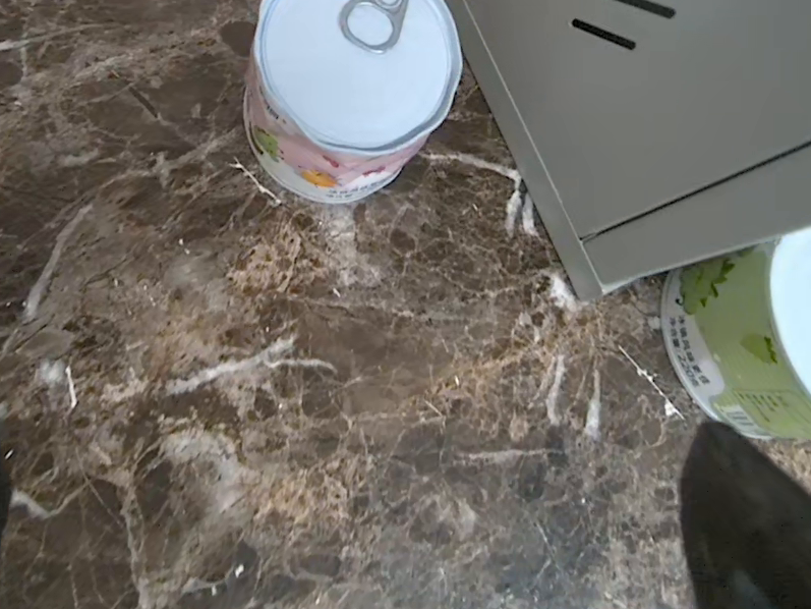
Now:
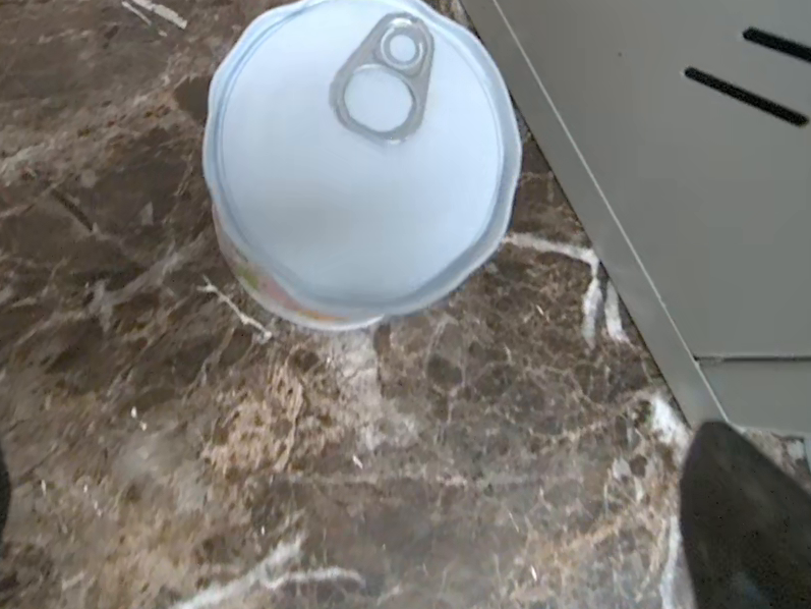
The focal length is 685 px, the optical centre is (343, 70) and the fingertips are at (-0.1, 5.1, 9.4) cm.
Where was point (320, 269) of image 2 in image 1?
[325, 125]
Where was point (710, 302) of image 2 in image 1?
[588, 190]
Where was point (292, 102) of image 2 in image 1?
[313, 20]
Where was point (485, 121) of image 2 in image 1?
[440, 46]
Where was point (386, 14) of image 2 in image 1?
out of view
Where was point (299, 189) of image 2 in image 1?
[314, 74]
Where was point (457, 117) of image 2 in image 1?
[422, 41]
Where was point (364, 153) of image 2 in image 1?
[359, 56]
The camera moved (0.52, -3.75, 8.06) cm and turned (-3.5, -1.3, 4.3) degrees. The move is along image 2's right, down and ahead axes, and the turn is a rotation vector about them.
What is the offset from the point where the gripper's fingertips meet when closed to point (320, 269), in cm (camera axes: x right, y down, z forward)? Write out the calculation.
In image 1: (325, 125)
Lens distortion: small
Corrected for the turn = (325, 125) rotated by (3.5, 1.3, -4.3) degrees = (343, 84)
Disparity in y = 84 - 269 = -185 px
Pixels from centre = 84 - 70 = 14 px
Depth = (focal length · move down - pixels from centre · move ahead) / disparity = (685 · (-3.75) - 14 · 8.06) / (-185) = (-2568.75 - 112.84) / (-185) = -2681.59 / (-185) = 14.5 cm
Right of the camera ≈ -0.5 cm
Down from the camera ≈ 3.9 cm
From the fingertips = (right, down, depth) - fingertips = (-0.5, 3.9, 14.5) - (-0.1, 5.1, 9.4) = (-0.4, -1.2, 5.1) cm
If I closed now, would that point be between the fingertips? no
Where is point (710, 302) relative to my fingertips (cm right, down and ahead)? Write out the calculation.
In image 1: (588, 190)
Lens distortion: small
Corrected for the turn = (588, 190) rotated by (3.5, 1.3, -4.3) degrees = (610, 129)
Disparity in y = 129 - 302 = -173 px
Pixels from centre = 129 - 70 = 59 px
Depth = (focal length · move down - pixels from centre · move ahead) / disparity = (685 · (-3.75) - 59 · 8.06) / (-173) = (-2568.75 - 475.54) / (-173) = -3044.29 / (-173) = 17.6 cm
Right of the camera ≈ 9.5 cm
Down from the camera ≈ 5.6 cm
From the fingertips = (right, down, depth) - fingertips = (9.5, 5.6, 17.6) - (-0.1, 5.1, 9.4) = (9.6, 0.5, 8.2) cm
If I closed now, would that point be between the fingertips? no
